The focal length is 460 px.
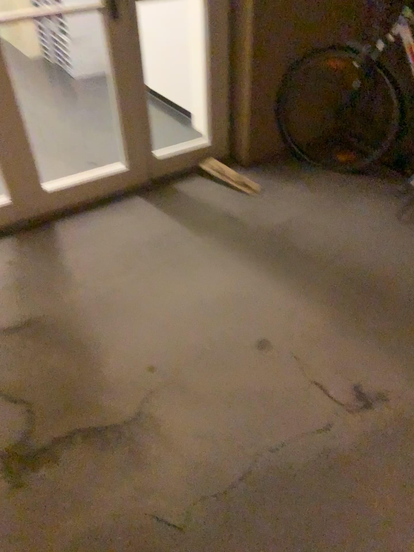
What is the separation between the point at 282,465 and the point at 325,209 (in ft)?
4.67

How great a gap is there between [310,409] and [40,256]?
1412 mm

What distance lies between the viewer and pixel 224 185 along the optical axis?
2574mm

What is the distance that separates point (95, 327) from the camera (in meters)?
1.80

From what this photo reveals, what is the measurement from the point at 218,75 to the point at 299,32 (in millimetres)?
560

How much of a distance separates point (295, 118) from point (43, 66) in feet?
8.47

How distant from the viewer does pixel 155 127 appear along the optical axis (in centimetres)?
336

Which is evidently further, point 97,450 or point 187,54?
point 187,54

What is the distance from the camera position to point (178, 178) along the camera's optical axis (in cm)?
266

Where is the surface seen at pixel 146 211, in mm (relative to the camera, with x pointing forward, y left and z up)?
(2312, 300, 296)

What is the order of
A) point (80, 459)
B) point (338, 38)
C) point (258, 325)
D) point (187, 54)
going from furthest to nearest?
point (187, 54) > point (338, 38) > point (258, 325) > point (80, 459)

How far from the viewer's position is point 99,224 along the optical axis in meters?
2.27

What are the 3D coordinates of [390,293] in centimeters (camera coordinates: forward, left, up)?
(201, -81, -10)

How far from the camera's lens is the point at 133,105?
7.79 feet

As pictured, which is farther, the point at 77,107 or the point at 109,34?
the point at 77,107

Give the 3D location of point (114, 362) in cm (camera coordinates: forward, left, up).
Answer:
(168, 34, -34)

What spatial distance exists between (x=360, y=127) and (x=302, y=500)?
2.46 metres

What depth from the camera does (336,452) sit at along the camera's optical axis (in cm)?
139

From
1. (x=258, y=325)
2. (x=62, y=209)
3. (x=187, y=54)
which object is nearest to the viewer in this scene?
(x=258, y=325)

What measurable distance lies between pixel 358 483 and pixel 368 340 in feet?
1.91

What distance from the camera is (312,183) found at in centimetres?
259

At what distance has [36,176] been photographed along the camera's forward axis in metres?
2.26

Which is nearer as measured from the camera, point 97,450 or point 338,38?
point 97,450
